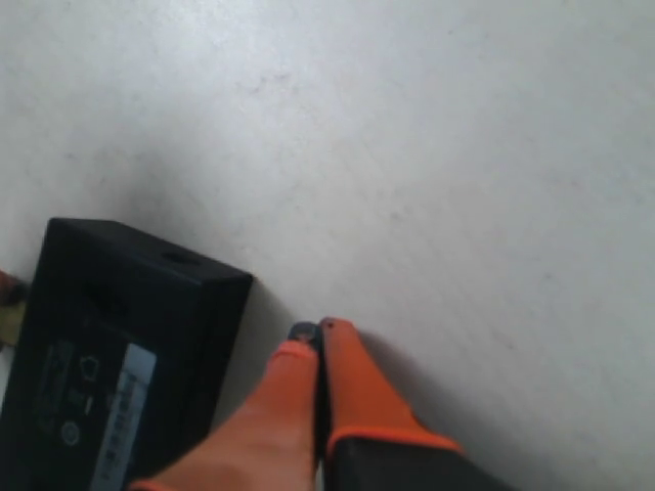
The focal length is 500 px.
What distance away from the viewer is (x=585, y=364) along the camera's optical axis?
0.104 meters

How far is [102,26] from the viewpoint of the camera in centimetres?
15.8

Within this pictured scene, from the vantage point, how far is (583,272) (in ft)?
0.342

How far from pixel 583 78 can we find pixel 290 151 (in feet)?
0.226

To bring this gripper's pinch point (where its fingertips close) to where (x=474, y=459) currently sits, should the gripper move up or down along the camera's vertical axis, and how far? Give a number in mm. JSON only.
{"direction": "down", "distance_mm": 20}

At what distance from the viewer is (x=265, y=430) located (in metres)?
0.073

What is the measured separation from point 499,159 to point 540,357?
43 millimetres

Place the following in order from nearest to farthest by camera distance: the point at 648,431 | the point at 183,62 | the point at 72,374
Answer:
the point at 648,431, the point at 72,374, the point at 183,62

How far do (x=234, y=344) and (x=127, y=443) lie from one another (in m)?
0.034

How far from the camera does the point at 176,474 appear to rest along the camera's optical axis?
0.060 meters

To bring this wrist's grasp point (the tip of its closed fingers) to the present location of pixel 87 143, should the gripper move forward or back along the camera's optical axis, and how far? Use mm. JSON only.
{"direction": "forward", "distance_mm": 39}

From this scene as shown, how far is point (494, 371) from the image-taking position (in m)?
0.111

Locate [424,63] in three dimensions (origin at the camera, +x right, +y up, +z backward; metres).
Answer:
(0.023, 0.037, -0.118)

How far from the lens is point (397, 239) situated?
0.120 meters

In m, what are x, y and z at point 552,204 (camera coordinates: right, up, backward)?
(0.047, 0.004, -0.107)

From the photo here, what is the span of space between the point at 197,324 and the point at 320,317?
3.1 centimetres

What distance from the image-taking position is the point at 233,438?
0.230ft

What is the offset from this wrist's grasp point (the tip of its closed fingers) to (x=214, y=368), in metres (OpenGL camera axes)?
(-0.027, -0.004, -0.007)

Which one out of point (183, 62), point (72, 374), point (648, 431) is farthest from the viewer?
point (183, 62)

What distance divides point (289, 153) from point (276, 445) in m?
0.079

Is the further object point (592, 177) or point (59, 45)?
point (59, 45)

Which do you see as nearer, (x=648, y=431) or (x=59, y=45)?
(x=648, y=431)

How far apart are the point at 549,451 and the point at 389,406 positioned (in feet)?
0.157

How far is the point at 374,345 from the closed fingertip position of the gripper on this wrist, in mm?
12

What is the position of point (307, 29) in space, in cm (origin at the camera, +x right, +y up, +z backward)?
(-0.5, 5.0, -13.0)

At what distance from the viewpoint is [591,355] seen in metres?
0.103
